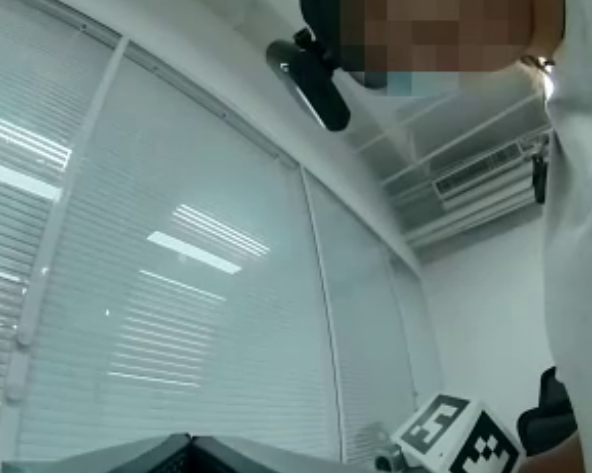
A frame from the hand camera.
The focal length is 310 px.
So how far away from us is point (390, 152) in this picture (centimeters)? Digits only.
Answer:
317.5
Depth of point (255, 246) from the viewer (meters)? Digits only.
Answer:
1.118
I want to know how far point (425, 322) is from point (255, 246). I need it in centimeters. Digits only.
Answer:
232.4
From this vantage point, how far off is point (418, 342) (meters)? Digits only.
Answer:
2.423
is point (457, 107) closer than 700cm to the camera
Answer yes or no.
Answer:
Yes.
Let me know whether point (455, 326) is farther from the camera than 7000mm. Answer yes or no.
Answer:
No.
